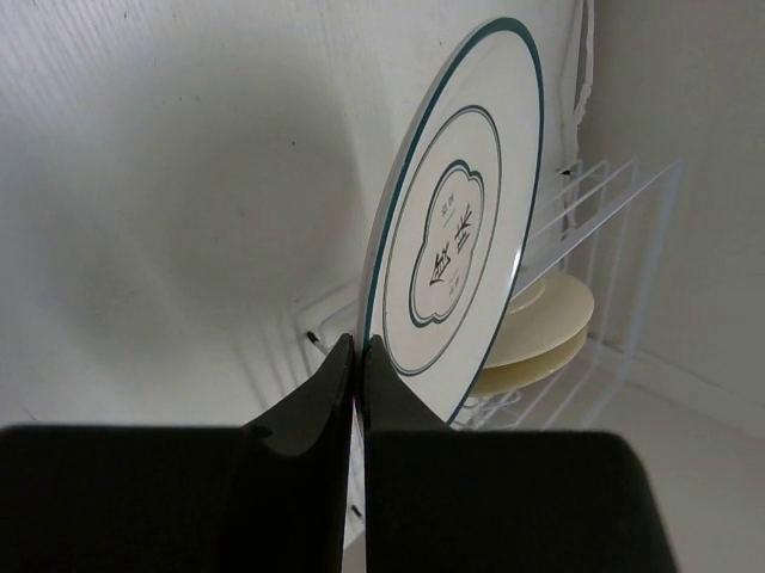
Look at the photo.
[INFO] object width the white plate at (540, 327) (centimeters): 3.3
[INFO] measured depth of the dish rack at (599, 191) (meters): 0.560
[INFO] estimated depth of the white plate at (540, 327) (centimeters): 30.4
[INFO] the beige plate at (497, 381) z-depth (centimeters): 31.1
